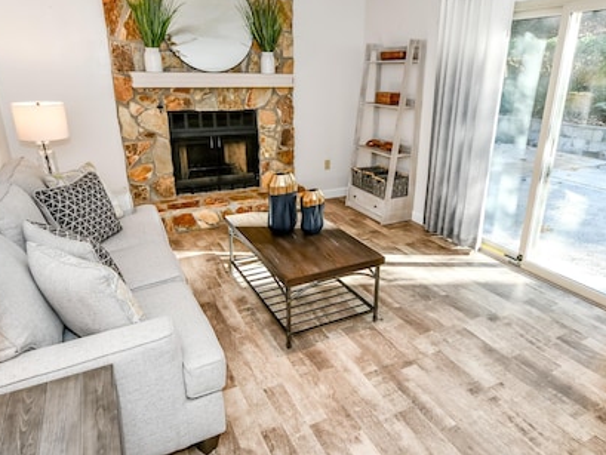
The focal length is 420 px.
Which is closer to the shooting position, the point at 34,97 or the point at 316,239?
the point at 316,239

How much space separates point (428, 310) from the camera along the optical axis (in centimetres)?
271

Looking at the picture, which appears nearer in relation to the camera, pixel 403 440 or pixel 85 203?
pixel 403 440

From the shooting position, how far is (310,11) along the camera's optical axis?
4206 millimetres

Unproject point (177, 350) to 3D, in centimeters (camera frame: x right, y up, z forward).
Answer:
(-44, -43, 154)

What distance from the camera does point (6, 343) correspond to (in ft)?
4.46

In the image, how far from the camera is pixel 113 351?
56.6 inches

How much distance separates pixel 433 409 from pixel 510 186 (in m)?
2.13

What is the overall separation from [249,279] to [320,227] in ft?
2.43

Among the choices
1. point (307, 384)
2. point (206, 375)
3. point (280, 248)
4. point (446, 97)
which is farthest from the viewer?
point (446, 97)

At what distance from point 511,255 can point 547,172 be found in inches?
29.6

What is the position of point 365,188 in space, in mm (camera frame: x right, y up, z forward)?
(678, 422, 4418)

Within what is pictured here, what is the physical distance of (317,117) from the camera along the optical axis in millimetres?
4631

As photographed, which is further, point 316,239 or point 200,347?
point 316,239

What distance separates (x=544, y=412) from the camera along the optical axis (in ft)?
6.20

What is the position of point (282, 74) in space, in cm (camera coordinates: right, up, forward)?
(-20, 155, 416)

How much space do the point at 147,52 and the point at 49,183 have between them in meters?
1.60

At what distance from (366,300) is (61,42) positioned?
315 centimetres

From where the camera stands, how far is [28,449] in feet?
3.68

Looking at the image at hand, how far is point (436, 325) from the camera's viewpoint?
8.37ft

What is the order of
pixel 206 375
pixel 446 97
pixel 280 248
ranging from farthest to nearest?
pixel 446 97, pixel 280 248, pixel 206 375

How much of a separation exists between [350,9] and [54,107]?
3043 millimetres

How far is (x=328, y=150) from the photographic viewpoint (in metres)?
4.84
